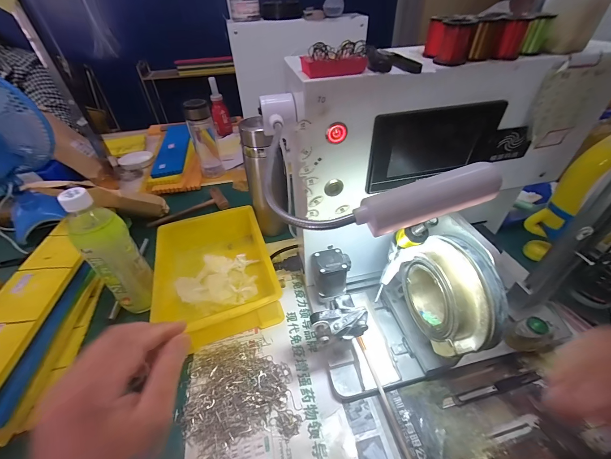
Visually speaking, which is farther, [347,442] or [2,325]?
[2,325]

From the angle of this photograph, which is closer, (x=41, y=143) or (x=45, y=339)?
(x=45, y=339)

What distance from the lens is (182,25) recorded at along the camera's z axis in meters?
1.797

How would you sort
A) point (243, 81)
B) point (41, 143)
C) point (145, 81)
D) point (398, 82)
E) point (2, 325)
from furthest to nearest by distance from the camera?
1. point (145, 81)
2. point (243, 81)
3. point (41, 143)
4. point (2, 325)
5. point (398, 82)

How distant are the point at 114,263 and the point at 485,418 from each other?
52.3cm

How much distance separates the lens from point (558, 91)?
0.272 m

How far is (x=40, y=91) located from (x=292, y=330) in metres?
1.162

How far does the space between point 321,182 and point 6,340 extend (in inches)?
17.06

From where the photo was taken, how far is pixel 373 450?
0.310 m

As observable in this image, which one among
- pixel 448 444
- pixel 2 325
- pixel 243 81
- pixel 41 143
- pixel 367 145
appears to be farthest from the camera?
pixel 243 81

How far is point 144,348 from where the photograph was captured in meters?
0.199

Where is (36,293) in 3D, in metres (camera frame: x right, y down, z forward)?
(-0.377, 0.089, 0.380)

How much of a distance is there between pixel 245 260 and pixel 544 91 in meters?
0.468

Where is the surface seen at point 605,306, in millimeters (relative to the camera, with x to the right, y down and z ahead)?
(455, 117, 411)

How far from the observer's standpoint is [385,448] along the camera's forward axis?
1.017ft

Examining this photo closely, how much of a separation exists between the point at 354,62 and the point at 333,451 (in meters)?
0.400

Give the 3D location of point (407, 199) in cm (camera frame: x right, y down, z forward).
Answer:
(6.0, -1.7, 15.8)

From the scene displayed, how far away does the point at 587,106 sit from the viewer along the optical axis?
0.930ft

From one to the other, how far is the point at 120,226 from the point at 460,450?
0.505 meters

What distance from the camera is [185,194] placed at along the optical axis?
0.722 m

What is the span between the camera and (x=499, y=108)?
26.6cm

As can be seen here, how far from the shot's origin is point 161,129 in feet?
3.309

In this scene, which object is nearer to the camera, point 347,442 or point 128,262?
point 347,442
